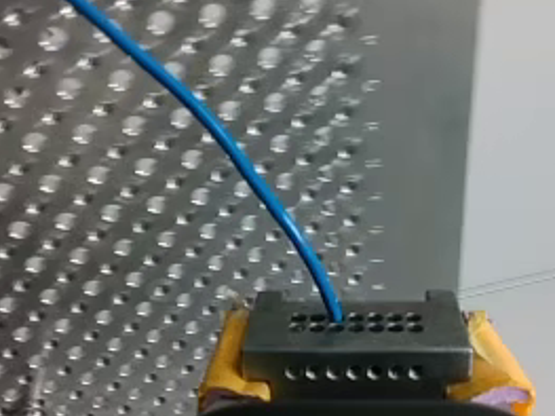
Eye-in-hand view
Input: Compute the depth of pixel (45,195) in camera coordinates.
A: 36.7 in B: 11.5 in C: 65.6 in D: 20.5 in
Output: B
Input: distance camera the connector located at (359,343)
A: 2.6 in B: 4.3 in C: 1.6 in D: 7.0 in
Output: B
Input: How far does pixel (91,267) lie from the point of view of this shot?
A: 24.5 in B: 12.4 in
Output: B
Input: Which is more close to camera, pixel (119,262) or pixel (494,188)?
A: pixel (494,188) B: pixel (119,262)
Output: B
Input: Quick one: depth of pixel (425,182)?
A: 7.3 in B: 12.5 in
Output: B
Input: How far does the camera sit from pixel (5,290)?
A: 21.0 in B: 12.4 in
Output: B
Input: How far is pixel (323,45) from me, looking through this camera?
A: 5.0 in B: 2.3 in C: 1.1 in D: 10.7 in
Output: D
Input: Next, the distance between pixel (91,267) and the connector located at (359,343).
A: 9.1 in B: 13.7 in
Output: A
